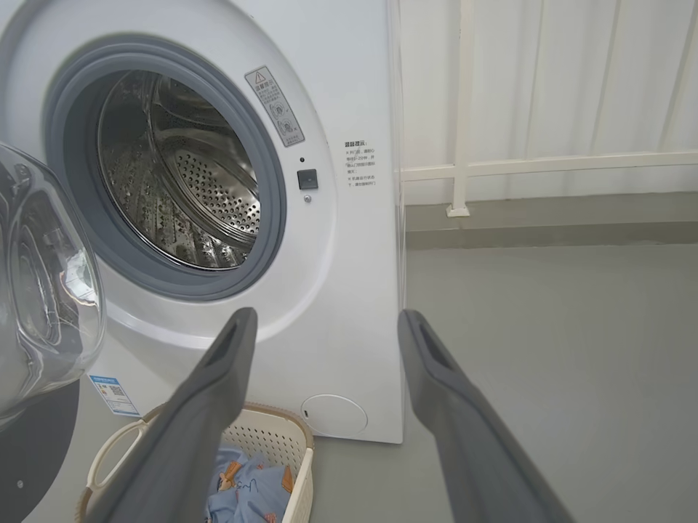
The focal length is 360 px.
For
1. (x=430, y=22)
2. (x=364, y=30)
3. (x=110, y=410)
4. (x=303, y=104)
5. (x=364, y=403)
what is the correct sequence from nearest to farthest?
(x=364, y=30) < (x=303, y=104) < (x=364, y=403) < (x=110, y=410) < (x=430, y=22)

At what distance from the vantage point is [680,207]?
3.521ft

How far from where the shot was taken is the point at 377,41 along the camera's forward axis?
0.959 ft

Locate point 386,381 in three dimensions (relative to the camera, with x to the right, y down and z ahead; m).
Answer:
(0.050, 0.163, 0.484)

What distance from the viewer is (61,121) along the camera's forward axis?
14.93 inches

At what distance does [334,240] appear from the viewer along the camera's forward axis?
0.39 metres

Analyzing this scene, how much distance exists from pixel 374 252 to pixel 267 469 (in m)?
0.31

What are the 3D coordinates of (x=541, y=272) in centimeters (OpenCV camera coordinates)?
(49.7, 3.0, 96.2)

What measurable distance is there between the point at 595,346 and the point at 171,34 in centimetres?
85.3

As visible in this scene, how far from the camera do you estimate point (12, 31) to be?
1.065 ft

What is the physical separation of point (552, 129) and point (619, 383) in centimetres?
69.6

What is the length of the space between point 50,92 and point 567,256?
1.16 metres

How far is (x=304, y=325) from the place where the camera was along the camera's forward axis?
0.46 meters

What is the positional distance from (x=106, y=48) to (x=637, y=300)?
1.06 meters

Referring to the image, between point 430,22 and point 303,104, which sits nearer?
point 303,104

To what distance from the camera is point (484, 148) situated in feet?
3.50

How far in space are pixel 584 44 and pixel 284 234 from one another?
96.7 centimetres

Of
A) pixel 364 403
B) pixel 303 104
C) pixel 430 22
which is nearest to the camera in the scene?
pixel 303 104

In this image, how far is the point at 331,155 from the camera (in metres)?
0.34

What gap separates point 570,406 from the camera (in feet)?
2.00

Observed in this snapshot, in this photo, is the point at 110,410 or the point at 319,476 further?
the point at 110,410

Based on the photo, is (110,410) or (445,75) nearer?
(110,410)

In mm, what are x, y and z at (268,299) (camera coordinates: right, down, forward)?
(-108, 52, 469)
